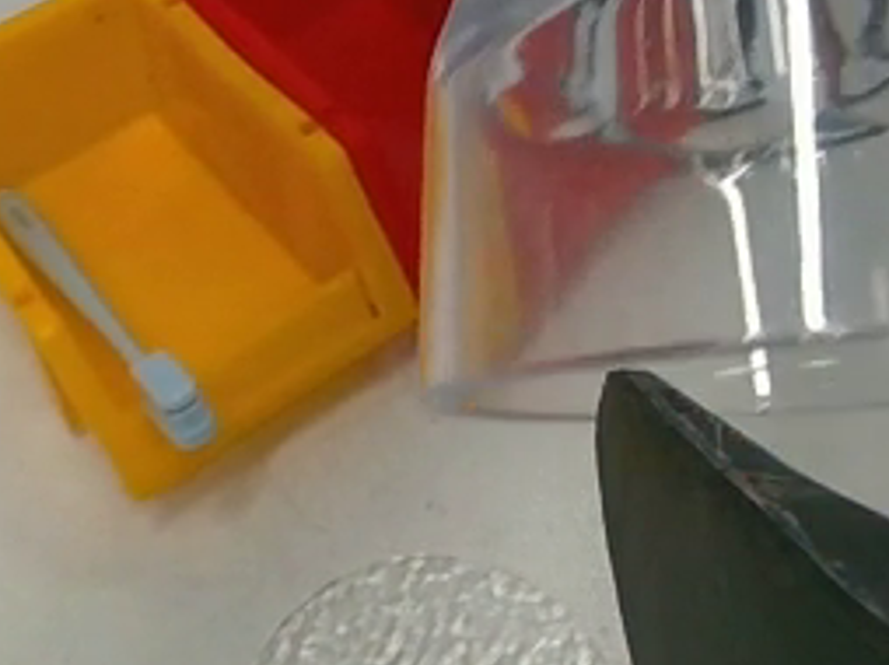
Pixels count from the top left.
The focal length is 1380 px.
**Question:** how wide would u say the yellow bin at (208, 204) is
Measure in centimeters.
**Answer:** About 12.0 centimeters.

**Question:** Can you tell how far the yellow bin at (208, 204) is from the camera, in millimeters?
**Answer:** 560 millimeters, roughly.

